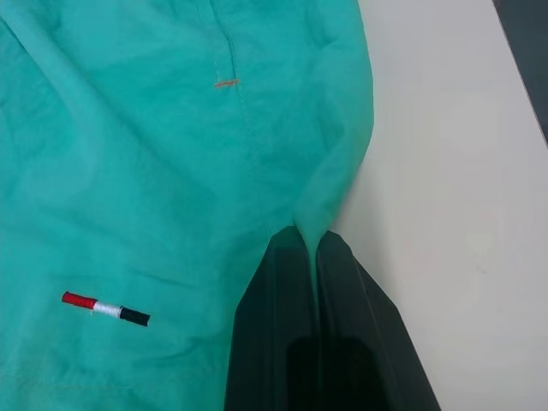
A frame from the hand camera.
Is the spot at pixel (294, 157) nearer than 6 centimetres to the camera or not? Nope.
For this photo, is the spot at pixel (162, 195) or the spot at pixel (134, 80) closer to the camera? spot at pixel (162, 195)
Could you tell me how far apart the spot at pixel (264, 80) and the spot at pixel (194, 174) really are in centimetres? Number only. 4.4
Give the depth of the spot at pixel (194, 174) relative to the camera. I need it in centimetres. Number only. 11.7
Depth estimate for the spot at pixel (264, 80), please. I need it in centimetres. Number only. 12.6
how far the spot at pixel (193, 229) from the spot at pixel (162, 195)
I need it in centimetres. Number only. 1.7
